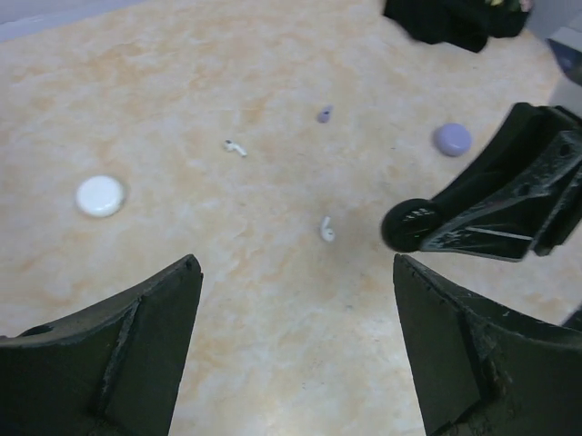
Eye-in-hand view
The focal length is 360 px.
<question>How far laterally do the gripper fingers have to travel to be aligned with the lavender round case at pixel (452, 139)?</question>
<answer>Right by 8.5 inches</answer>
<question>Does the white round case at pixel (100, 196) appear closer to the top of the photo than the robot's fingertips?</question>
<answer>Yep</answer>
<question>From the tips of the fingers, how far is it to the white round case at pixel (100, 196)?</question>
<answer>12.9 inches</answer>
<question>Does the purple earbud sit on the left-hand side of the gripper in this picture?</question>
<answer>Nope</answer>
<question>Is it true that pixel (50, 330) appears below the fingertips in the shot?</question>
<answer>Yep</answer>
